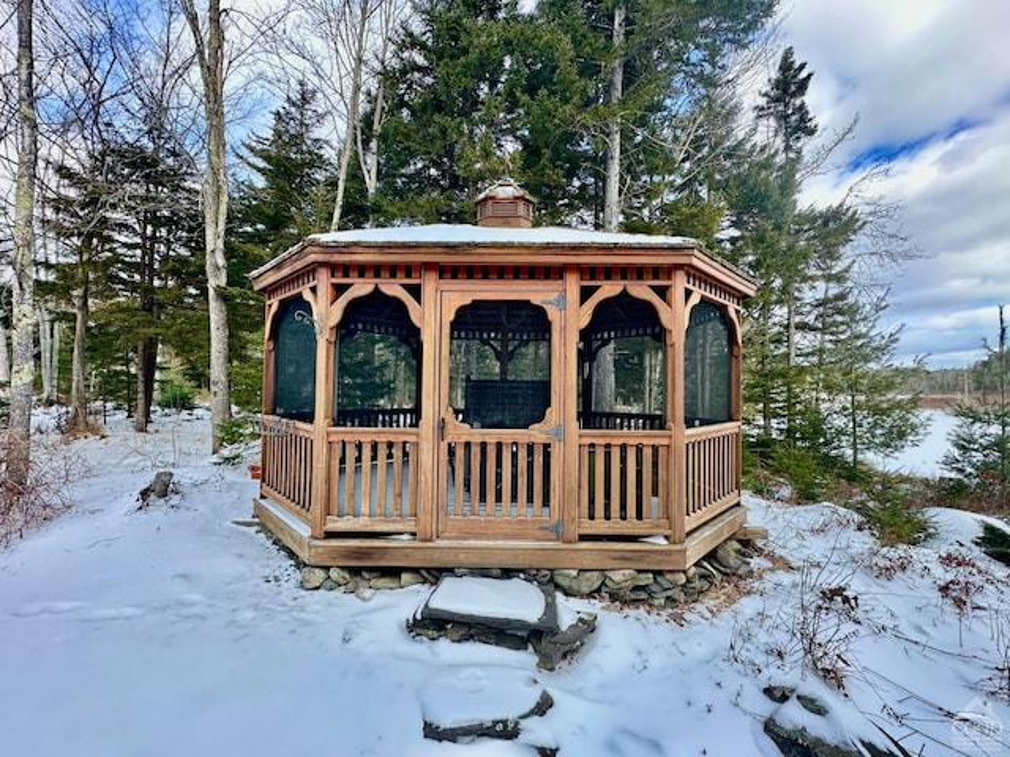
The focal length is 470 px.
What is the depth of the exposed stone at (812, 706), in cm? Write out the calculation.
Edge pixels: (795, 698), (828, 711)
True size ≈ 19.3 cm
Apparent size = √((828 − 795)² + (711 − 698)²) = 35 px
Depth = focal length × true size / apparent size = 470 × 19.3 / 35 = 259.2 cm
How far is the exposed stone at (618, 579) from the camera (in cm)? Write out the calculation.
Edge pixels: (604, 576), (636, 575)
True size ≈ 26.6 cm
Apparent size = √((636 − 604)² + (576 − 575)²) = 32 px
Depth = focal length × true size / apparent size = 470 × 26.6 / 32 = 390.7 cm
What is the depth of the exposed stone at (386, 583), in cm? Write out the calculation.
Edge pixels: (369, 583), (400, 583)
True size ≈ 25.9 cm
Apparent size = 400 − 369 = 31 px
Depth = focal length × true size / apparent size = 470 × 25.9 / 31 = 392.7 cm
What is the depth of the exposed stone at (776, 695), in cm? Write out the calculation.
Edge pixels: (762, 690), (793, 692)
True size ≈ 18.9 cm
Apparent size = √((793 − 762)² + (692 − 690)²) = 31 px
Depth = focal length × true size / apparent size = 470 × 18.9 / 31 = 286.5 cm
